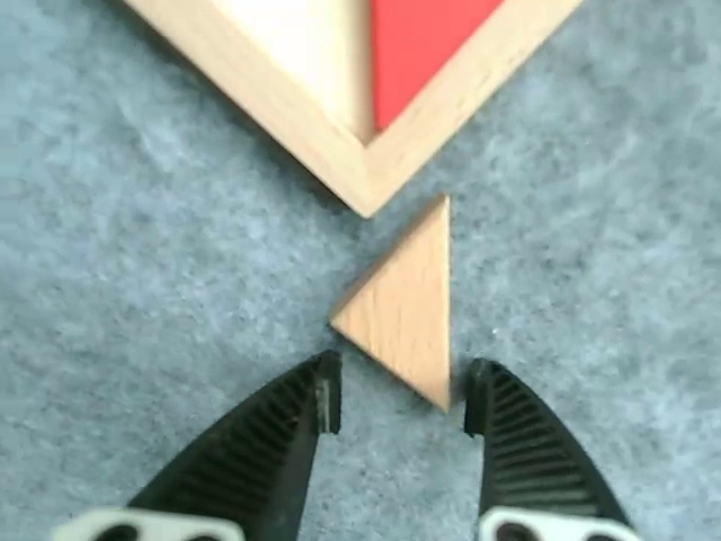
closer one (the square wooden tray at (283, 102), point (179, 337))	the square wooden tray at (283, 102)
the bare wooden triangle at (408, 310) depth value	106 mm
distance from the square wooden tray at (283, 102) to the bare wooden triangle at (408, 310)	47 mm
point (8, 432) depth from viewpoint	125 mm
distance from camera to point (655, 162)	100 mm
